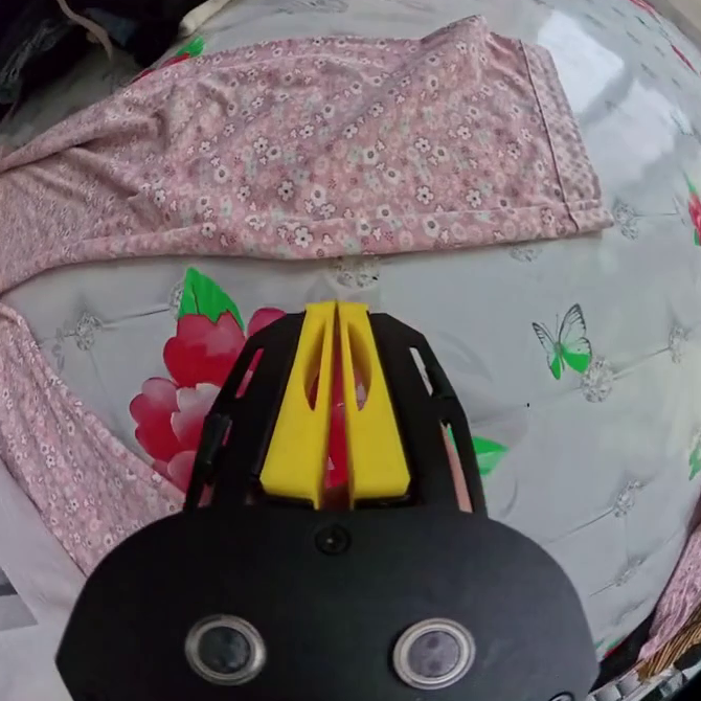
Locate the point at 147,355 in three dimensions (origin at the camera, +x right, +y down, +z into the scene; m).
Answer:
(-0.159, 0.008, 0.196)

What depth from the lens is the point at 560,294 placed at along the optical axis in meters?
0.18

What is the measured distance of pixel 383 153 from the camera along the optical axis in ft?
0.62

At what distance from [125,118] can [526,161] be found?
410 mm

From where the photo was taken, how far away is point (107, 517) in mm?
200

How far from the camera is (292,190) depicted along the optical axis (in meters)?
0.19

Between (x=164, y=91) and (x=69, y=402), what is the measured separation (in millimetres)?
346

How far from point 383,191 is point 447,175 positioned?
2.01 inches

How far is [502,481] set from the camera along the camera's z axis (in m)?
0.18

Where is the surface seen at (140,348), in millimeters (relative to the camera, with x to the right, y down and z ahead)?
(-166, 3, 197)

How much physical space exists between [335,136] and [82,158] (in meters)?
0.31

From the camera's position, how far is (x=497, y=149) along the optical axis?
183 mm

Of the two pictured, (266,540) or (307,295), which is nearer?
(266,540)

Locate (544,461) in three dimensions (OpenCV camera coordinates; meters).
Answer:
(0.139, 0.082, 0.180)

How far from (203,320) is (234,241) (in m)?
0.06

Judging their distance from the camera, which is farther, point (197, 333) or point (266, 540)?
point (197, 333)

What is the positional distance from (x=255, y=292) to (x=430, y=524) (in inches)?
7.00

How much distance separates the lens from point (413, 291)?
18.6 cm

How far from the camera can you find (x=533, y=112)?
18.0 centimetres

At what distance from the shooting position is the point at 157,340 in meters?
0.20
